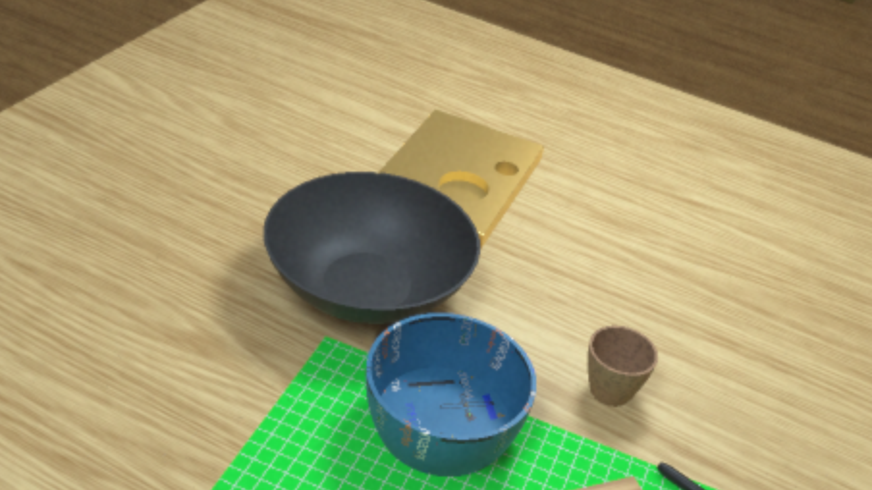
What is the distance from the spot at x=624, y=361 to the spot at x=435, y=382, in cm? 16.1 cm
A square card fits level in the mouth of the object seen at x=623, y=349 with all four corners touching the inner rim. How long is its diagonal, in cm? 5.1 cm
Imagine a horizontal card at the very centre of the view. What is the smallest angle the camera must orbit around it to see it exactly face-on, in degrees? 51°
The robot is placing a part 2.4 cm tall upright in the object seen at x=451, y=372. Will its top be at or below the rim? yes
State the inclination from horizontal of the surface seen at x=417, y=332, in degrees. 84°
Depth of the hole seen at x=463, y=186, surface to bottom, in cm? 1.1 cm
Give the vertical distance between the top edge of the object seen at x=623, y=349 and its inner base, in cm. 4.0 cm
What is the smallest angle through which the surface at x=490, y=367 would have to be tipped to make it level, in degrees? 75°
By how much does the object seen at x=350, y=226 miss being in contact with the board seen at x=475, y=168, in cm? 2.7 cm
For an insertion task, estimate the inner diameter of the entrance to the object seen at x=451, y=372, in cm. 12.0 cm
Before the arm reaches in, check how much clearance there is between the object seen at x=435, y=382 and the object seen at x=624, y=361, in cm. 5.8 cm
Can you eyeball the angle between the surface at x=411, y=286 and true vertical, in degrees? 83°
